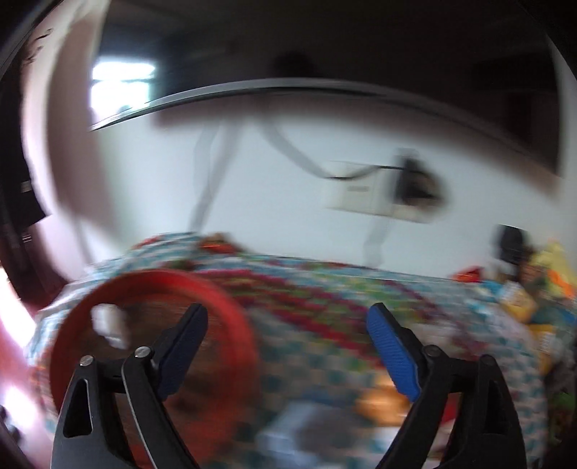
Relative to the camera, the surface at (x=347, y=214) sits at a depth of 15 inches.
The range from the camera to the surface at (x=100, y=294) is 11 inches.
The straight-line distance between the surface at (x=100, y=294) and the surface at (x=436, y=149) is 25 inches.
